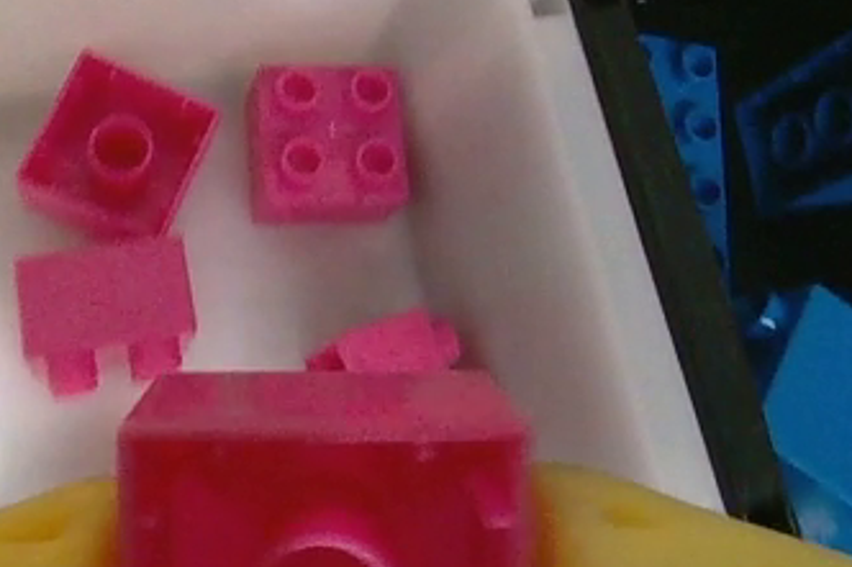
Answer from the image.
- Before I do anything, I need to know how wide the pink brick at (324,126) is.
1) 2.1 in 2) 1.3 in
- 2
- Depth check: which is nearer the camera, the pink lego at (324,524) or the pink brick at (324,126)?
1) the pink brick 2) the pink lego
- 2
